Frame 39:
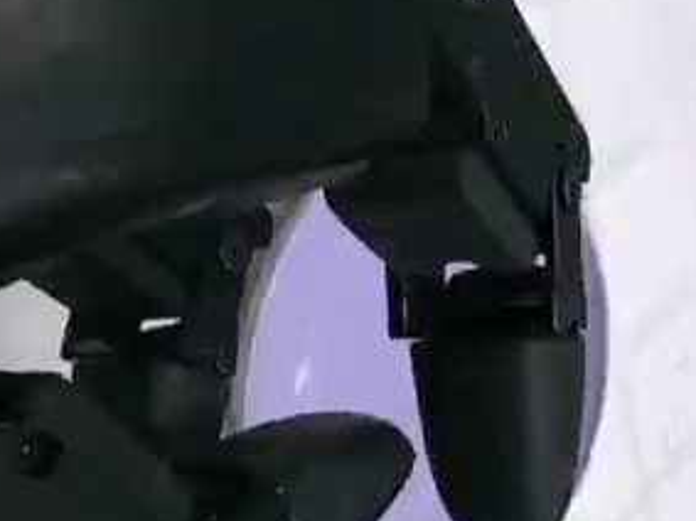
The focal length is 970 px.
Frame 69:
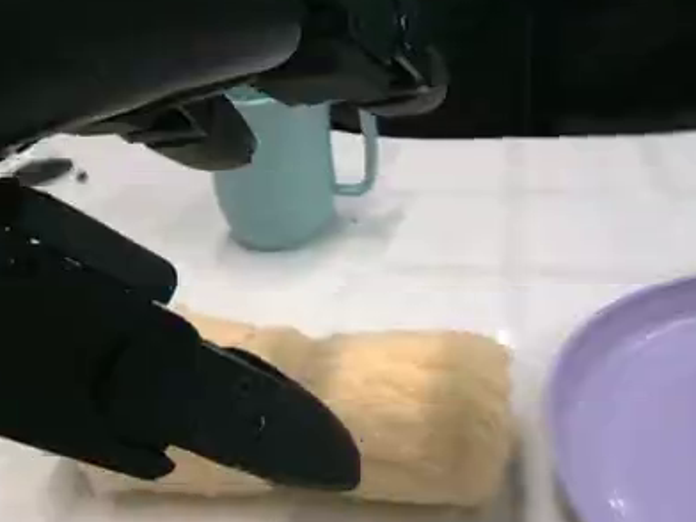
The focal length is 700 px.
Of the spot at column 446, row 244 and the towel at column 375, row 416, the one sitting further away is the spot at column 446, row 244.
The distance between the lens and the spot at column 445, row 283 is 37.7 cm.
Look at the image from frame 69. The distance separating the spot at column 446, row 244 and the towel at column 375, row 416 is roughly 19.7 cm.
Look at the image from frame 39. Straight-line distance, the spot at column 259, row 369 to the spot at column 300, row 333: 2.2 cm.
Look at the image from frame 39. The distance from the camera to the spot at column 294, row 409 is 34.0 cm.
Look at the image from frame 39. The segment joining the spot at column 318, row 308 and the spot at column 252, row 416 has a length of 4.5 cm.
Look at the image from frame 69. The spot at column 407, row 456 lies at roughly 22.8 cm from the camera.
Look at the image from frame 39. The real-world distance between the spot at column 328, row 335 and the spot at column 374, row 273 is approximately 3.2 cm.
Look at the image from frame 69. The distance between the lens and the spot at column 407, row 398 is 23.1 cm.
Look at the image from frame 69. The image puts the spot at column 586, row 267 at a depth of 37.1 cm.
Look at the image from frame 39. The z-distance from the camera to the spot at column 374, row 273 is 36.4 cm.
